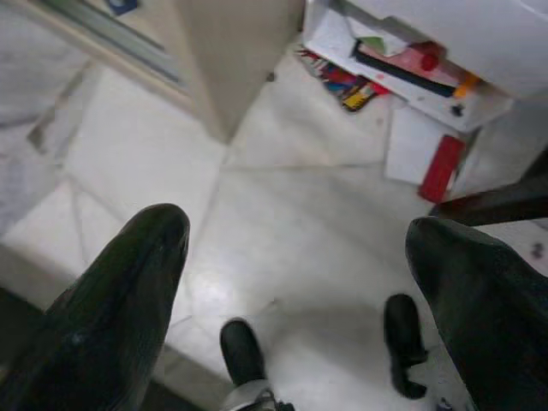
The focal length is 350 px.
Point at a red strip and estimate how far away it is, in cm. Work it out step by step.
Position in the image: (441, 167)
Opposite edges: (428, 199), (455, 138)
Apparent span = √((455 - 428)² + (199 - 138)²) = 67 px
Actual span ≈ 13.0 cm
Distance from the camera = focal length · actual span / apparent span = 350 · 13.0 / 67 = 67.9 cm
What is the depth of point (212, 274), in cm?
66.6
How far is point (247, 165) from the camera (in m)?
0.69
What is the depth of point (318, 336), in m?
0.65
